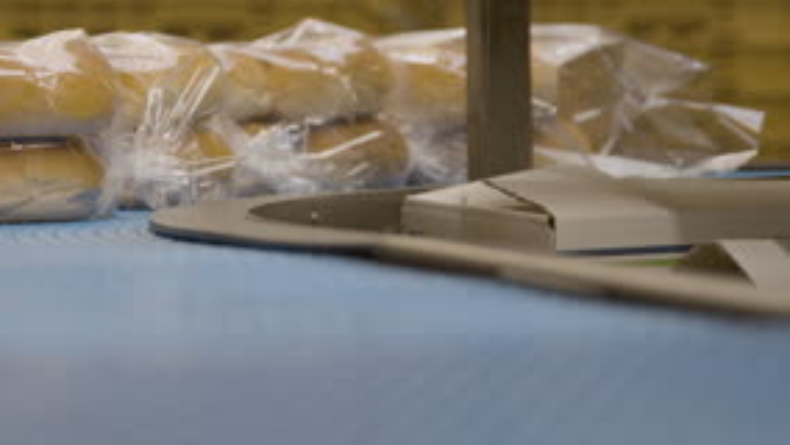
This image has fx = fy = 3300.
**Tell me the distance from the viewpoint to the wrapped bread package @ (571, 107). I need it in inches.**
87.7

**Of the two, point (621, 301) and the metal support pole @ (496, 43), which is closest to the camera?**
point (621, 301)

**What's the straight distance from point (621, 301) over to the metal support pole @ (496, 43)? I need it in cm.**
40.4

